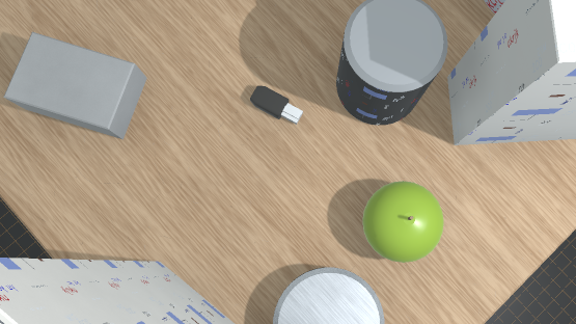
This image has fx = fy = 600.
> Would you say the can near (x=389, y=57) is behind the plug near (x=275, y=104), depth-wise, from the camera's view? (yes/no)
no
> Looking at this photo, what's the depth of the surface at (x=396, y=125), in m? Answer in a sentence.
The surface at (x=396, y=125) appears at a camera distance of 0.516 m.
> Distance, the can near (x=389, y=57) to the plug near (x=275, y=104), in m? Answer in a sentence.
Going straight from the can near (x=389, y=57) to the plug near (x=275, y=104) covers 0.127 m.
> Is the surface at (x=227, y=268) more remote from the camera than the surface at (x=128, y=268)? (yes/no)
yes
> distance camera the surface at (x=385, y=210)
In m, please. Answer in a sentence.
From the viewpoint of this photo, the surface at (x=385, y=210) is 0.449 m away.
> Let me know the depth of the surface at (x=52, y=199). In m, please. Answer in a sentence.
The surface at (x=52, y=199) has a depth from the camera of 0.513 m.
> Check the photo: how much farther is the surface at (x=376, y=170) than the surface at (x=401, y=47), in m? Answer in a sentence.
The front-to-back separation from the surface at (x=401, y=47) back to the surface at (x=376, y=170) is 0.097 m.
